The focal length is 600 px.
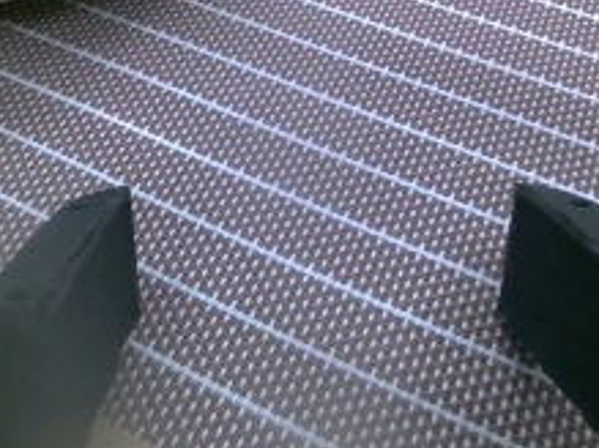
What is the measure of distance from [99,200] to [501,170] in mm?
80

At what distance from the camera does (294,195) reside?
118 mm

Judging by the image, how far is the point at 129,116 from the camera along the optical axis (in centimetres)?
12.6

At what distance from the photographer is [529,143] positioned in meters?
0.126

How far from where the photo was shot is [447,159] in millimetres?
123

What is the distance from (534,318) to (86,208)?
6.5 cm

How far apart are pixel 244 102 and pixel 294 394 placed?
6.2cm

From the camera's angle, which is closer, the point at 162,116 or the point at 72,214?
the point at 72,214

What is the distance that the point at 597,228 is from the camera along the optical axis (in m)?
0.080

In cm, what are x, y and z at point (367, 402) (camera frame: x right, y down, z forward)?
(1.1, 2.9, 10.1)

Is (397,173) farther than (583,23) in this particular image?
No

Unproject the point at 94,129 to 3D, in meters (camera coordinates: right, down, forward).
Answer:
(-0.044, -0.020, 0.124)

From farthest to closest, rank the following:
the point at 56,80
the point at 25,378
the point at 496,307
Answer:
the point at 56,80
the point at 496,307
the point at 25,378

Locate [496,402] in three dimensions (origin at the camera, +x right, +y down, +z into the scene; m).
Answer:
(0.032, 0.029, 0.102)

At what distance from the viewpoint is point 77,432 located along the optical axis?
0.067m

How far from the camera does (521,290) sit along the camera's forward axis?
0.089m

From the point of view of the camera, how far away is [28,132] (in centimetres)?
12.3

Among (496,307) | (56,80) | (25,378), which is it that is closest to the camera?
(25,378)

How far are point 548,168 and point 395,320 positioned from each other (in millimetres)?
47

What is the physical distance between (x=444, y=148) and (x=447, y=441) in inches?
2.25

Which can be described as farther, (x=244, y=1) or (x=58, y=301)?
(x=244, y=1)

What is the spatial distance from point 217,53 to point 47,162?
0.148 ft

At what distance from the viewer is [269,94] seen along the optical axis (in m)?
0.129
